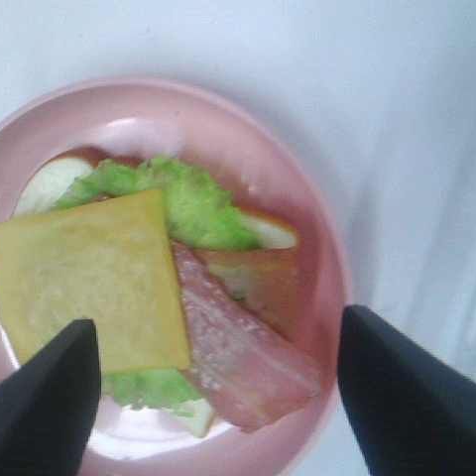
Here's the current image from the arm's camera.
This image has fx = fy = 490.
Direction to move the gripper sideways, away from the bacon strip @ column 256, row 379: left.
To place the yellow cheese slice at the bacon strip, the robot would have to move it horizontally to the right in the image.
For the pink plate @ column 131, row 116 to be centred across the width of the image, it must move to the right.
